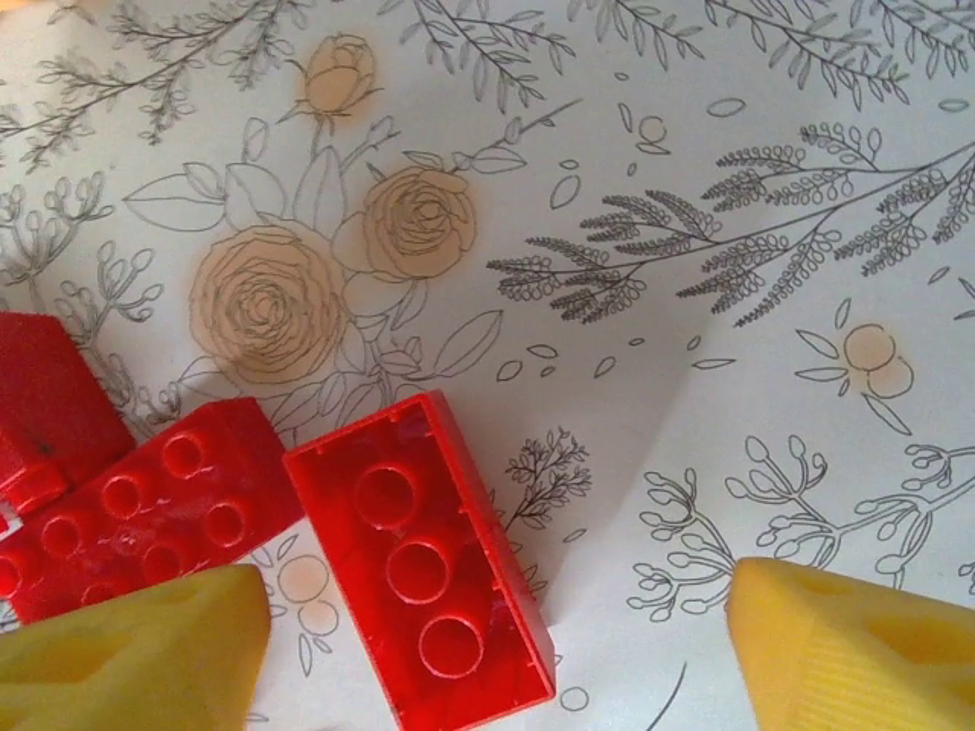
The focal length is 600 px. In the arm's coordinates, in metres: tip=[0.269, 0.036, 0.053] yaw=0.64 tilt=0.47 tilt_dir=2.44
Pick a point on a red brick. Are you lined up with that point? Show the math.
Red brick: at (415, 564)
Where the gripper would land: (512, 543)
Offset right in the picture ~ -0.019 m
Offset up in the picture ~ -0.004 m
Picture right, in the arm's axes = (cos(yaw), sin(yaw)) = (cos(0.64), sin(0.64)) = (0.802, 0.597)
Picture up, in the arm's axes = (-sin(yaw), cos(yaw)) = (-0.597, 0.802)
Move = offset right * picture right + offset up * picture up = -0.019 * (0.802, 0.597) + (-0.004) * (-0.597, 0.802) = (-0.013, -0.015) m
Goal = tip + move = (0.269, 0.036) + (-0.013, -0.015) = (0.256, 0.021) m
Distance to move = sqrt((-0.013)**2 + (-0.015)**2) = 0.01985 m
Lined up (within 0.02 m)? 0.01985 < 0.02, so yes
